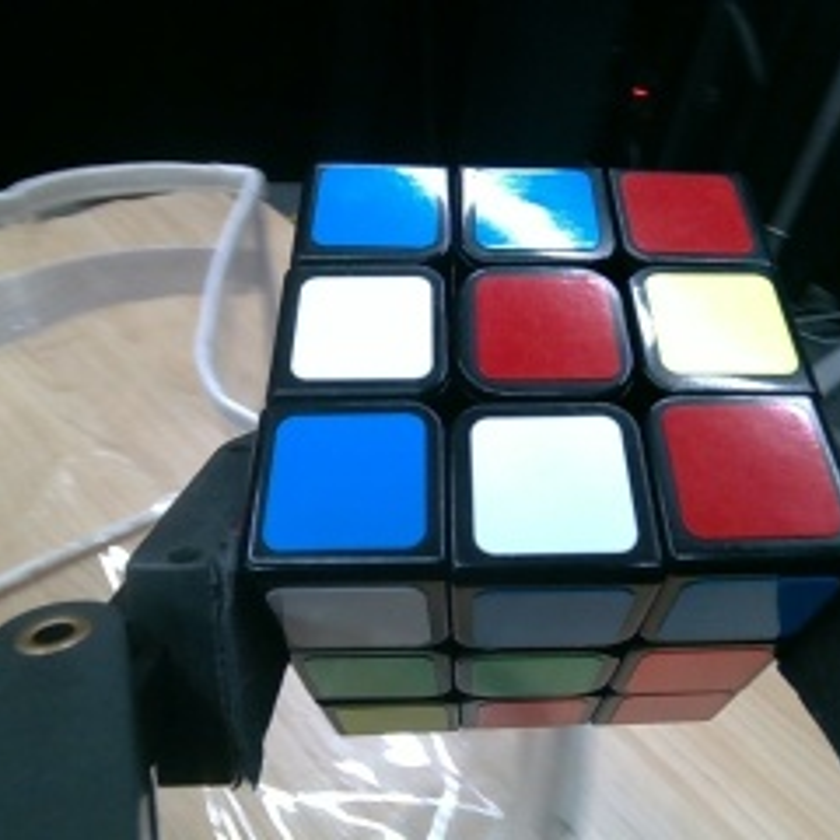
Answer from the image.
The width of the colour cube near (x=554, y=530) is 2.2 inches.
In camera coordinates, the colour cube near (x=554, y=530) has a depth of 2.7 inches.
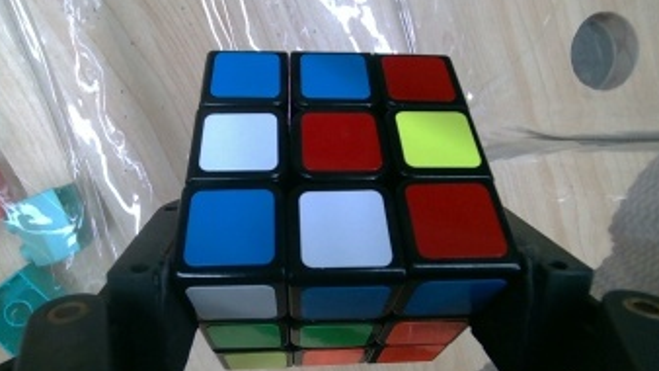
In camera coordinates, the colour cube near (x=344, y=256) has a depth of 2.7 inches.
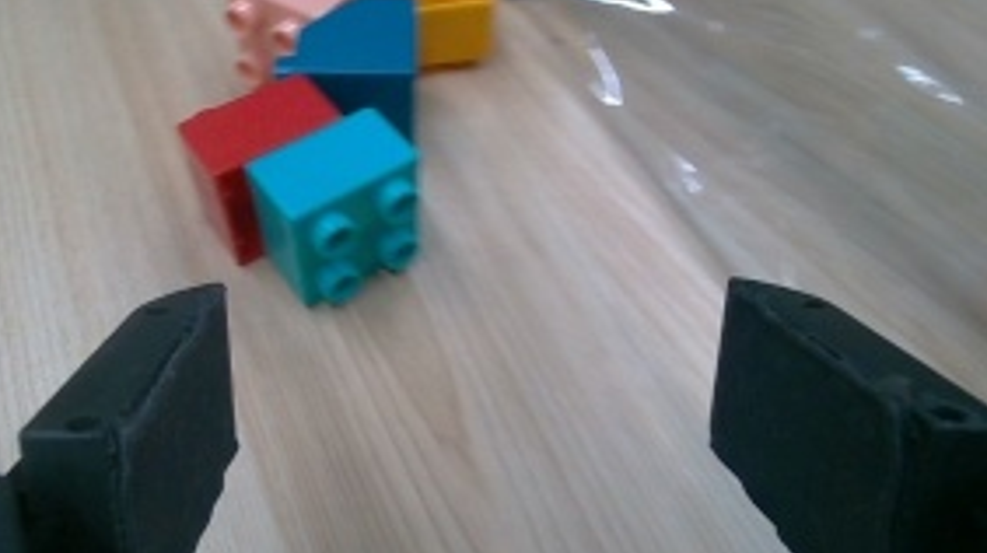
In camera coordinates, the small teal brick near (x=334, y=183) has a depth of 6.1 inches.
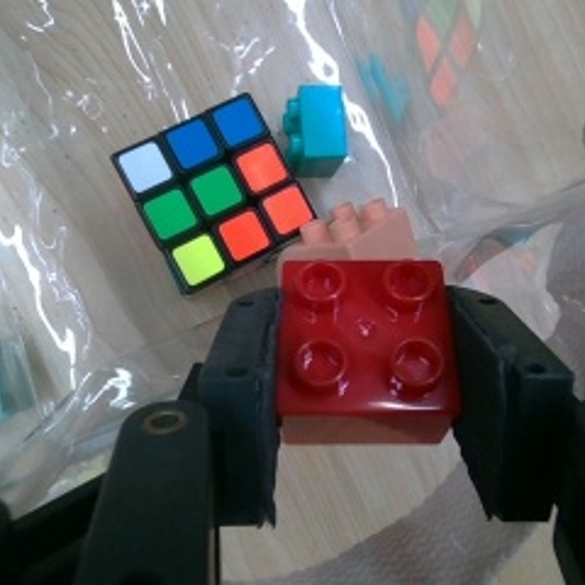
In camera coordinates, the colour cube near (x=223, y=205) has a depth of 7.5 inches.
